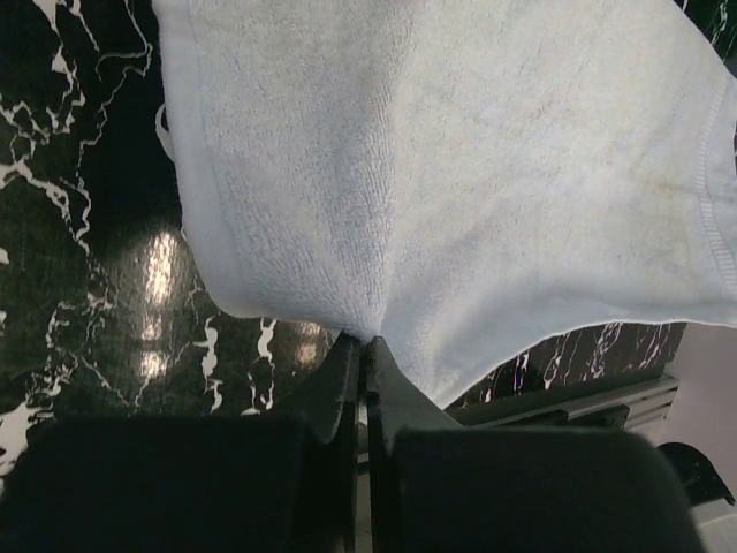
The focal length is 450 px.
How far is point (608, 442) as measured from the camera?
0.033 metres

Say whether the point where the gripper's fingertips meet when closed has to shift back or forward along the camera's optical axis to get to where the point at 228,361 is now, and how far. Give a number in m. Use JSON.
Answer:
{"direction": "forward", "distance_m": 0.109}

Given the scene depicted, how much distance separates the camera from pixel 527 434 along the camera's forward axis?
33mm

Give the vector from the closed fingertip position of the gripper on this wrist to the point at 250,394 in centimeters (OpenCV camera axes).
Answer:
(-7.1, 5.0, 12.5)

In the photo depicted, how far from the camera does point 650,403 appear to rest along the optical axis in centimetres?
72.2

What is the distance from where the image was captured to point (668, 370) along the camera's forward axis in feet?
2.586

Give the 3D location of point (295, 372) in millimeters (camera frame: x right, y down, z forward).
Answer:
(-16, 20, 99)

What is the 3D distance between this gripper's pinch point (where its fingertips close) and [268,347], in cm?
13.7

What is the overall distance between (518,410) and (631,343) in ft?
0.782

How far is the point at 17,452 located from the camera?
3.2 cm

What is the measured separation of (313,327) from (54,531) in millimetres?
257

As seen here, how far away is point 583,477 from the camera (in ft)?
0.103

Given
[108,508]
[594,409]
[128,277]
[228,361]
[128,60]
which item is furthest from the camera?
[594,409]

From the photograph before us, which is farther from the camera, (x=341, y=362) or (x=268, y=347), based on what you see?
(x=268, y=347)

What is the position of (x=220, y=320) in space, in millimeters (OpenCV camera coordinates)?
(-83, 22, 247)

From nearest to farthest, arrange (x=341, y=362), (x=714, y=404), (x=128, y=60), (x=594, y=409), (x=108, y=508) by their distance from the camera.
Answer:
1. (x=108, y=508)
2. (x=341, y=362)
3. (x=128, y=60)
4. (x=594, y=409)
5. (x=714, y=404)

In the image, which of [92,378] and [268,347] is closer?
[92,378]

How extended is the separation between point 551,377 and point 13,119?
1.633 ft

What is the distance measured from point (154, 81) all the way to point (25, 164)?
6.2 cm

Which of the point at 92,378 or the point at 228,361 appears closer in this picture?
the point at 92,378

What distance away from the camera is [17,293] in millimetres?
189

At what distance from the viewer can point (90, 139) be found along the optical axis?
0.616 feet

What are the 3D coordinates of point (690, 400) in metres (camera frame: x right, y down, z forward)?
(0.555, 0.207, 0.770)

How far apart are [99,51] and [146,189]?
5.8 centimetres

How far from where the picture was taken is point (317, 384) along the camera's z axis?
0.092 m

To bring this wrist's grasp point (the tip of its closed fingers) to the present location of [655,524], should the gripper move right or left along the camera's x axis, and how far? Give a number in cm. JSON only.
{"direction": "right", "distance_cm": 2.1}
